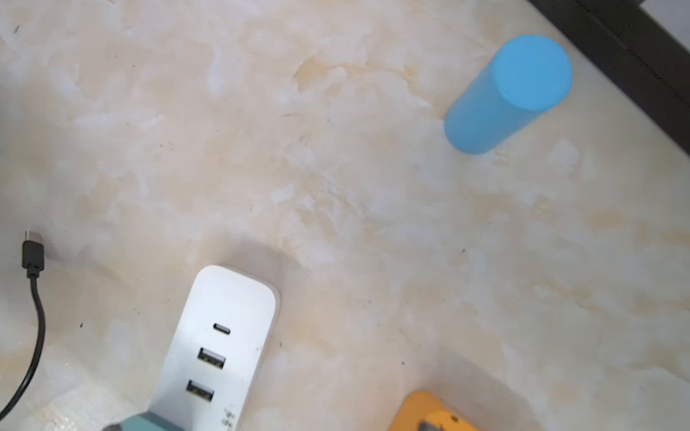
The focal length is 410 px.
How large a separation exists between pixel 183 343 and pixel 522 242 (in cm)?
17.3

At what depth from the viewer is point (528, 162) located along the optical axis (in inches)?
9.22

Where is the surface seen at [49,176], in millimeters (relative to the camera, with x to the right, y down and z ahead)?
(-166, -21, 205)

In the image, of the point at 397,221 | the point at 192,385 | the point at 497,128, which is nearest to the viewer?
the point at 192,385

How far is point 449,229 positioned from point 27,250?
22.2 cm

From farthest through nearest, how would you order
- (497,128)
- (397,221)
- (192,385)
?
(397,221) → (497,128) → (192,385)

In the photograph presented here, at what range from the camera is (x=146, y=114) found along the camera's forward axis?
0.216 meters

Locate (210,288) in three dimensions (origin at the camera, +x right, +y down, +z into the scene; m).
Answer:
(-0.063, 0.031, 0.182)

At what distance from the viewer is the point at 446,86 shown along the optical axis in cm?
23.7

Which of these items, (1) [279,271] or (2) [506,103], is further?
(1) [279,271]

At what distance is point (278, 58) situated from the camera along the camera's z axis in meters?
0.230

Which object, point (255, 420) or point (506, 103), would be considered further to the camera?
point (255, 420)

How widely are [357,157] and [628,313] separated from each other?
147mm

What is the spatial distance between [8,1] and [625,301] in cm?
37.3

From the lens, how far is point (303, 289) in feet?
0.692

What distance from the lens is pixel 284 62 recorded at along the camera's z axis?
0.230 meters

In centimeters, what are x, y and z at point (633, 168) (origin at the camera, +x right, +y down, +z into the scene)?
(14.1, -2.2, 23.9)

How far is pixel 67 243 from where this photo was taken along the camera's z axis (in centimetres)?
20.0

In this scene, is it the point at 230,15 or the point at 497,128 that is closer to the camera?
the point at 497,128

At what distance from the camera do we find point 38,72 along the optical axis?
0.700 feet

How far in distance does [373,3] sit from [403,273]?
141 mm

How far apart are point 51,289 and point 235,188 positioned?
11.2 centimetres

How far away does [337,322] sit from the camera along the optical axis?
8.28 inches
